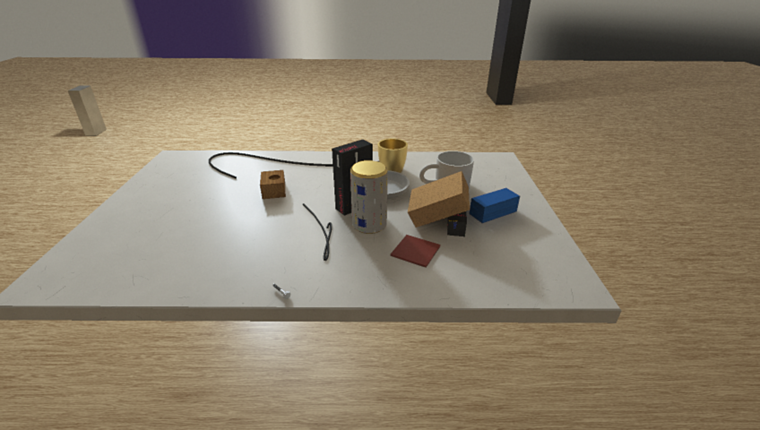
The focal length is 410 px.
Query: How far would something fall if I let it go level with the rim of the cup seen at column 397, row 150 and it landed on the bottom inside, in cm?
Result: 6 centimeters
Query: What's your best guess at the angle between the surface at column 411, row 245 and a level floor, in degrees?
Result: 0 degrees
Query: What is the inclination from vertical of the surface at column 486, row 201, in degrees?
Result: 89 degrees
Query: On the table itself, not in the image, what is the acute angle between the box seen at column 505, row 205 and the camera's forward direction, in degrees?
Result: 61 degrees
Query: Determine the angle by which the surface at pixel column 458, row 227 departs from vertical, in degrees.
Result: 0 degrees
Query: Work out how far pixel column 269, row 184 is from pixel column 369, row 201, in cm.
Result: 25 centimeters
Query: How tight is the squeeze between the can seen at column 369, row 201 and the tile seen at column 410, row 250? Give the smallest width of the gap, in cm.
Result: 4 centimeters
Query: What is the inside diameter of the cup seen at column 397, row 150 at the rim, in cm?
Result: 6 centimeters
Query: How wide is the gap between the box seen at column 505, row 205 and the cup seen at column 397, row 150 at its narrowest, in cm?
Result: 21 centimeters
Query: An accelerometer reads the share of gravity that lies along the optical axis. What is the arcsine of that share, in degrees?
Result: 32 degrees
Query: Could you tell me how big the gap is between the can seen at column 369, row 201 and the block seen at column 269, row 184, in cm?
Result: 18 centimeters
